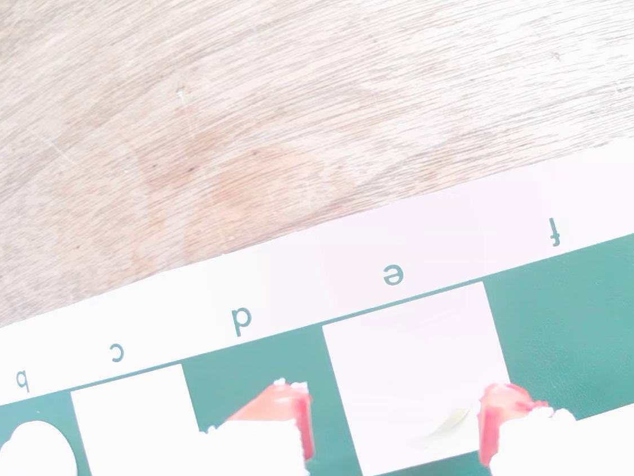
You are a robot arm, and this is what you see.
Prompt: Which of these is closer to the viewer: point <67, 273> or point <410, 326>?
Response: point <410, 326>

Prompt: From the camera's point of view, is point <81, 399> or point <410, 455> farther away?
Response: point <81, 399>

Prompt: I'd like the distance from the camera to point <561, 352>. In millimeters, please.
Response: approximately 146 mm

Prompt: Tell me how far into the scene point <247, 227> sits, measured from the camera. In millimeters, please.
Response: approximately 169 mm

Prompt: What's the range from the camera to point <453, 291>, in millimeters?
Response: approximately 154 mm

